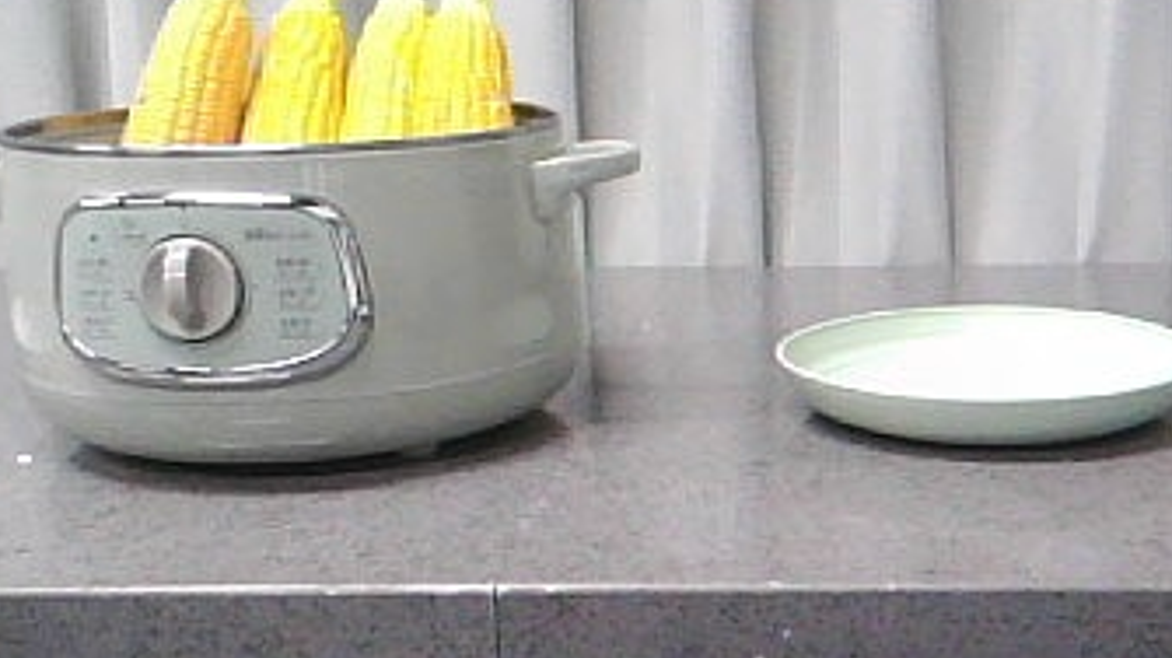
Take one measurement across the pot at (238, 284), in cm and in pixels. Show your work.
True span ≈ 23.6 cm
Edges: (9, 287), (583, 282)
Span in pixels = √((583 − 9)² + (287 − 282)²) = 574 px
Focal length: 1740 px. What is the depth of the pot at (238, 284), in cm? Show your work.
Depth = focal length × true span / span in pixels = 1740 × 23.6 / 574 = 71.5 cm
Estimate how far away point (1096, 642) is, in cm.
59.9
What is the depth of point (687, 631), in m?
0.599
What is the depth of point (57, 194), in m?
0.685
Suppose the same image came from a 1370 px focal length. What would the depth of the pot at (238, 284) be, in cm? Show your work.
Depth = focal length × true span / span in pixels = 1370 × 23.6 / 574 = 56.3 cm
